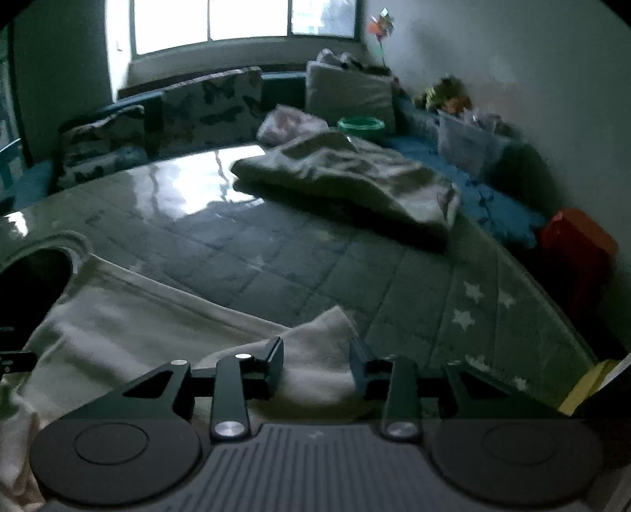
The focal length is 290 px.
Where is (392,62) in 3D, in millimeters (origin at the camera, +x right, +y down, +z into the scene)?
(588, -1644, 1782)

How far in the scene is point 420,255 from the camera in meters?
0.273

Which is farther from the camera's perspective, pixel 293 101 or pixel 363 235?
pixel 293 101

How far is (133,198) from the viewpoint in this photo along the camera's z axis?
1.170 ft

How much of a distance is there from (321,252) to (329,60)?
1890mm

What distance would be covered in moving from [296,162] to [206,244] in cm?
16.3

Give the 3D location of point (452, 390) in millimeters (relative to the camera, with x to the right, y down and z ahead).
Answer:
(37, 32, 70)

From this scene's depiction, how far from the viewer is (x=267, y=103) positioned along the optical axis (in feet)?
5.006

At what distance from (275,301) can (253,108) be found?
1.585 metres

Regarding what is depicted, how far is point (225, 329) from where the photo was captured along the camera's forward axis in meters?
0.199

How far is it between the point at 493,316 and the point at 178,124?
171.8cm

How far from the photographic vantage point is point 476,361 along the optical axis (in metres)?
0.183

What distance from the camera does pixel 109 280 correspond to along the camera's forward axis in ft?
0.761

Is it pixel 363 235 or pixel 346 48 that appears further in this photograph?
pixel 346 48

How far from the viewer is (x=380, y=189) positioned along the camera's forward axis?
12.17 inches

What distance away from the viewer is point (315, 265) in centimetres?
25.7

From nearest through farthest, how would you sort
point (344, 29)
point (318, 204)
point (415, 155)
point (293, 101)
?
point (318, 204), point (415, 155), point (293, 101), point (344, 29)

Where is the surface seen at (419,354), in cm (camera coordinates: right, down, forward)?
(7.2, 5.7, 19.1)

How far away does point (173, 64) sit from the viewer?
1.645 metres

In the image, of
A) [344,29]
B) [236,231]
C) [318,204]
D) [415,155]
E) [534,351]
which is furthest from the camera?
[344,29]

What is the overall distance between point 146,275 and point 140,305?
39 millimetres

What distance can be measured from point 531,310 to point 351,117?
166.4 cm

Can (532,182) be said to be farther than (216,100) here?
No
